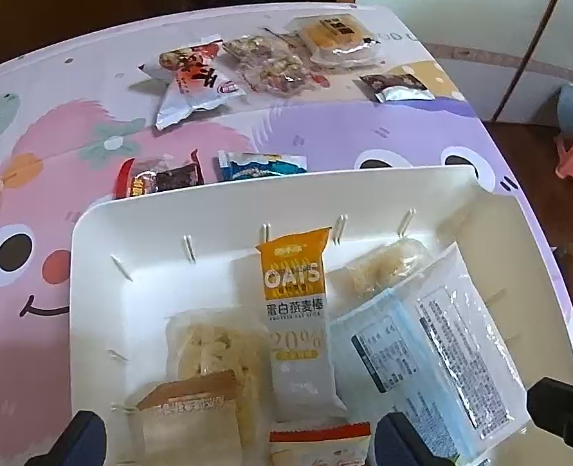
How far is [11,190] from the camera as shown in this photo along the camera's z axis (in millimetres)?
349

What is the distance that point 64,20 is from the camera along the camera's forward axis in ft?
4.015

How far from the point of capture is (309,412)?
0.243 m

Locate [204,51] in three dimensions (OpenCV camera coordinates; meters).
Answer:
(-0.076, -0.188, 0.369)

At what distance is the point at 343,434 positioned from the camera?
0.762ft

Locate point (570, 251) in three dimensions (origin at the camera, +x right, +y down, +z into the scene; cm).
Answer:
(43.9, 0.2, 49.6)

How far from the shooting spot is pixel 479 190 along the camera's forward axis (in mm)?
297

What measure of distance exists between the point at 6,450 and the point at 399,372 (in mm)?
307

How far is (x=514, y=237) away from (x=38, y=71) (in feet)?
2.003

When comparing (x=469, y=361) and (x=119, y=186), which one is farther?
(x=119, y=186)

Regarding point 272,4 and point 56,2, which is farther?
point 56,2

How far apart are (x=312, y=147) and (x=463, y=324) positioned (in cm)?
22.4

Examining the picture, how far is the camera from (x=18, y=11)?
1.100m

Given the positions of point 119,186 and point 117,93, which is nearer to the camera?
point 119,186

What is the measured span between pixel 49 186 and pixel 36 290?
0.387 ft

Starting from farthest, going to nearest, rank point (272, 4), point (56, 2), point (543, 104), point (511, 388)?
point (543, 104) > point (56, 2) > point (272, 4) > point (511, 388)

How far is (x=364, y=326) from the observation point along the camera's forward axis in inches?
9.89

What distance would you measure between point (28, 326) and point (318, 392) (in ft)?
0.795

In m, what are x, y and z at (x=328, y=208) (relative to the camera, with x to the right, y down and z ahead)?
(0.031, -0.019, 0.293)

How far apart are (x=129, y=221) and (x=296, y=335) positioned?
13.5 centimetres

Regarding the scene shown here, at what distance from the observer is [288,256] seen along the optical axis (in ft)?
0.848

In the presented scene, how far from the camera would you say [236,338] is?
0.835ft

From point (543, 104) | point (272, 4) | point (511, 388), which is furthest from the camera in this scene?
point (543, 104)
